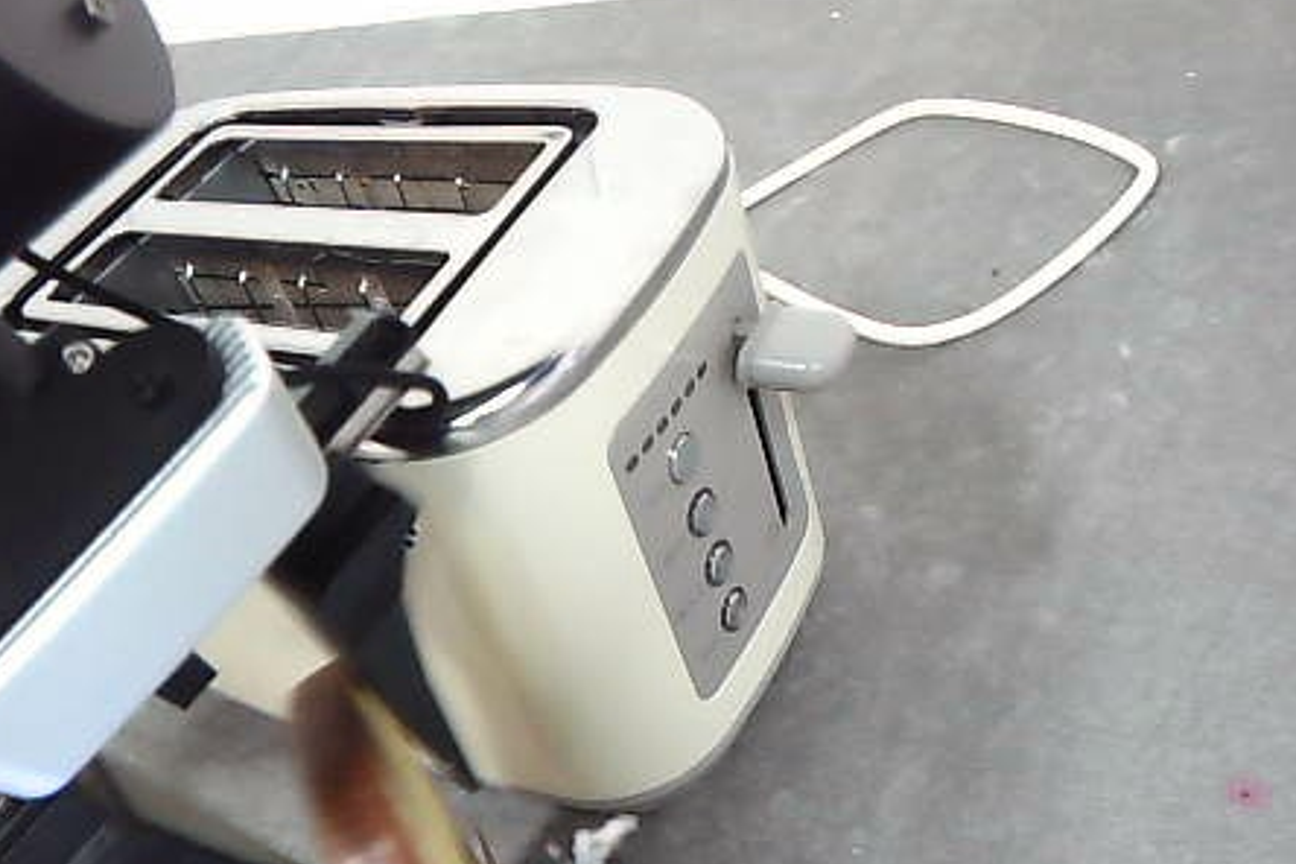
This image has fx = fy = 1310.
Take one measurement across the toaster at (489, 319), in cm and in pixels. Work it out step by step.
Real size ≈ 24.6 cm
Endpoints: (302, 93), (775, 664)
Apparent size = √((775 − 302)² + (664 − 93)²) = 741 px
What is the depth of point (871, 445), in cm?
52.0
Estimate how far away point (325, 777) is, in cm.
27.0
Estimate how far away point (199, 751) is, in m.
0.517
